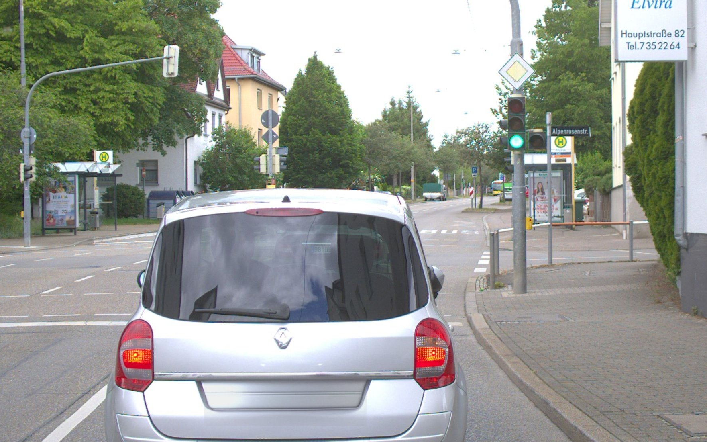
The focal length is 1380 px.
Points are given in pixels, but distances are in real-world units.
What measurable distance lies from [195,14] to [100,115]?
63.9 ft

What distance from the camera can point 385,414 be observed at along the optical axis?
19.1 feet

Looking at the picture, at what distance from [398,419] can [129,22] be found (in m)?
59.2

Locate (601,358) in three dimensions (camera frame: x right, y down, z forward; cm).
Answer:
(223, 122, 1237)

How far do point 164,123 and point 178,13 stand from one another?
6.36 m

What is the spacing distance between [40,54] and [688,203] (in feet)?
161

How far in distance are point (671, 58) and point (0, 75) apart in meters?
48.4

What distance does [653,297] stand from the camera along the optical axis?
1919cm

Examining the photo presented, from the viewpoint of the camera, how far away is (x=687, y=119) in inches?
648

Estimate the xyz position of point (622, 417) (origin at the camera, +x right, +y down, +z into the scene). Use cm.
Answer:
(177, 128, 903)

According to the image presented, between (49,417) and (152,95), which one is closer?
(49,417)

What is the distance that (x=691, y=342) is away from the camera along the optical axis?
1332 cm

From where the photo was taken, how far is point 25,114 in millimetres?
48740

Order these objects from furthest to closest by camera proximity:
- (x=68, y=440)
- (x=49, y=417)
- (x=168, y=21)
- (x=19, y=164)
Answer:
(x=168, y=21) → (x=19, y=164) → (x=49, y=417) → (x=68, y=440)

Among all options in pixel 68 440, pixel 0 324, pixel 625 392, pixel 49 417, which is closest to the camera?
pixel 68 440

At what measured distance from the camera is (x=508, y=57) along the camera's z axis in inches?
832

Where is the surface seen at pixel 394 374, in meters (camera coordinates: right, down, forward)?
(0.18, 0.65, 5.87)

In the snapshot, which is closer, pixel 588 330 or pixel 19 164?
pixel 588 330

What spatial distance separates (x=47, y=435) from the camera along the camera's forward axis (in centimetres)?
893

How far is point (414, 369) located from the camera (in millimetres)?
5863

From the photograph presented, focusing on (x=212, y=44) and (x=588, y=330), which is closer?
(x=588, y=330)

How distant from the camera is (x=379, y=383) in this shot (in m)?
5.86

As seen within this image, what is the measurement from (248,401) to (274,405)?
0.11 metres
